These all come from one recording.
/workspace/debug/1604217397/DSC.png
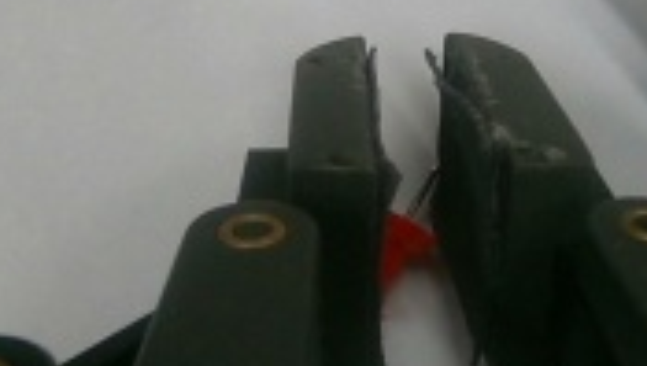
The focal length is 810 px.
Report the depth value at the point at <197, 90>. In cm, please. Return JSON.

{"estimate_cm": 12.0}

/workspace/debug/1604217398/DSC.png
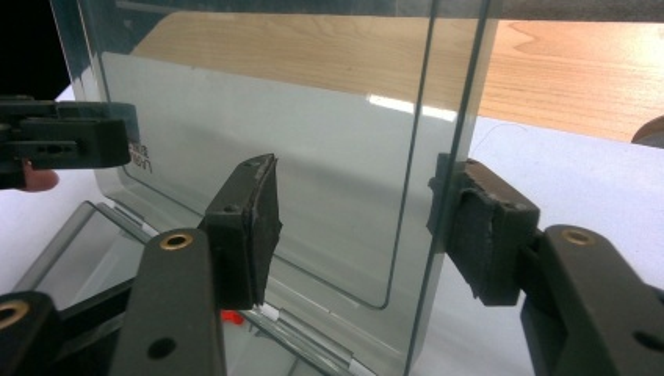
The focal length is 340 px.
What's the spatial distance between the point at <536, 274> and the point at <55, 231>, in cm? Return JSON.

{"estimate_cm": 32.9}

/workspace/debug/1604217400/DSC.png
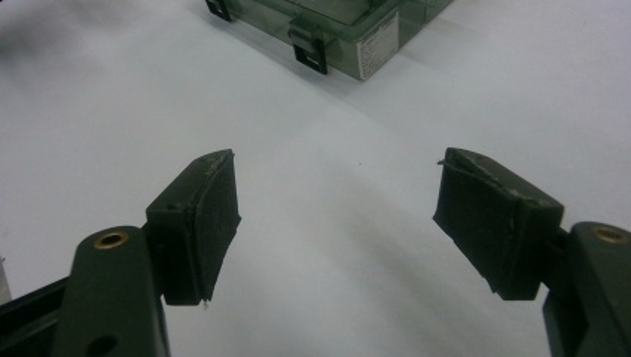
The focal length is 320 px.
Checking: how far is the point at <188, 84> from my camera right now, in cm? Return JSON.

{"estimate_cm": 24.5}

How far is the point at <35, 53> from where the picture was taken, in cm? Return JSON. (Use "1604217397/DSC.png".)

{"estimate_cm": 12.7}

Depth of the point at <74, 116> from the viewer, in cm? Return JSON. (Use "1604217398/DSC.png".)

{"estimate_cm": 18.9}

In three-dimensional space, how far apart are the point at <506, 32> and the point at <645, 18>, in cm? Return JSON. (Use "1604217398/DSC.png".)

{"estimate_cm": 7.2}

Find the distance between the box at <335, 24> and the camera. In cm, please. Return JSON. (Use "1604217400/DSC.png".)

{"estimate_cm": 17.7}

